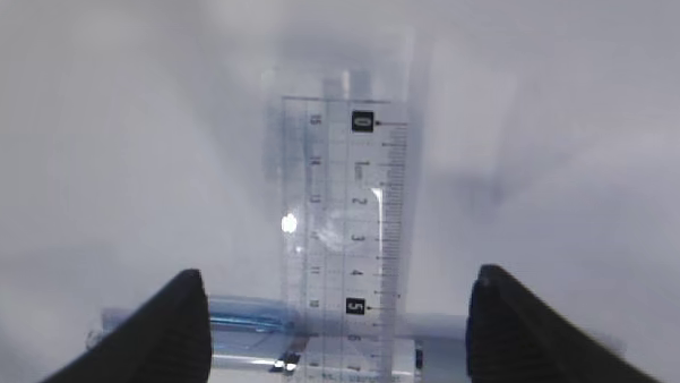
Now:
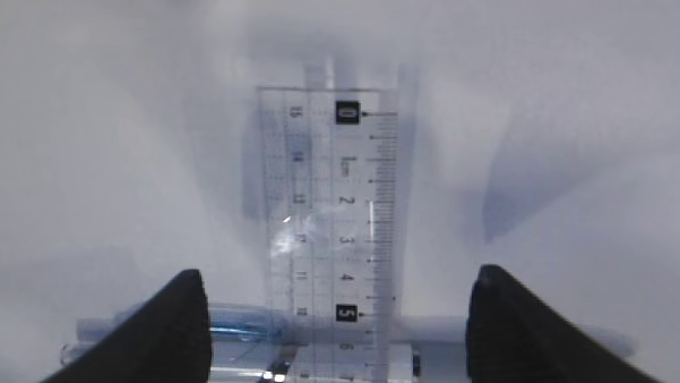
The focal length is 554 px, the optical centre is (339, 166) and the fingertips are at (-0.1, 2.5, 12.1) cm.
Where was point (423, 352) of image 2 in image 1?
[425, 347]
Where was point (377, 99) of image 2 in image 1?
[390, 109]
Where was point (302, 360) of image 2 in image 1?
[312, 350]
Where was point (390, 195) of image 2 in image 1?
[399, 198]
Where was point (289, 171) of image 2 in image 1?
[306, 173]
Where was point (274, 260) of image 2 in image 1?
[289, 254]
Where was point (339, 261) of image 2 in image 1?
[350, 257]
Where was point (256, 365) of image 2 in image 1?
[269, 354]
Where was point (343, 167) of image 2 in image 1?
[357, 170]
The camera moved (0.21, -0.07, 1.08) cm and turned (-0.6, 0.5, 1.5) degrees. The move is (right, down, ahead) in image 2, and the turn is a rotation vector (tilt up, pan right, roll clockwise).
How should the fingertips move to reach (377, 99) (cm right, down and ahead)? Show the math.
In image 1: (390, 109)
Lens distortion: small
Corrected for the turn = (390, 109) rotated by (0.6, -0.5, -1.5) degrees = (384, 102)
Parallax in x = 384 - 377 = 7 px, too small to triangulate
Depth ~ 11.0 cm
Right of the camera = (x - centre x) * depth / focal length = (377 - 339) * 11.0 / 554 = 0.8 cm
Down from the camera = (y - centre y) * depth / focal length = (99 - 166) * 11.0 / 554 = -1.3 cm
Offset = (right, down, depth) - fingertips = (0.8, -1.3, 11.0) - (-0.1, 2.5, 12.1) = (0.9, -3.8, -1.1) cm
Is that point where the fingertips would close? no
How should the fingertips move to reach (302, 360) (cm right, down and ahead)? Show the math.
In image 1: (312, 350)
Lens distortion: small
Corrected for the turn = (312, 350) rotated by (0.6, -0.5, -1.5) degrees = (312, 344)
Parallax in y = 344 - 360 = -16 px
Pixels from centre = 344 - 166 = 178 px
Depth = (focal length * move down - pixels from centre * move ahead) / parallax = (554 * (-0.07) - 178 * 1.08) / (-16) = (-38.78 - 192.24) / (-16) = -231.02 / (-16) = 14.4 cm
Right of the camera = (x - centre x) * depth / focal length = (302 - 339) * 14.4 / 554 = -1.0 cm
Down from the camera = (y - centre y) * depth / focal length = (360 - 166) * 14.4 / 554 = 5.0 cm
Offset = (right, down, depth) - fingertips = (-1.0, 5.0, 14.4) - (-0.1, 2.5, 12.1) = (-0.9, 2.5, 2.3) cm
Is that point where the fingertips would close? no
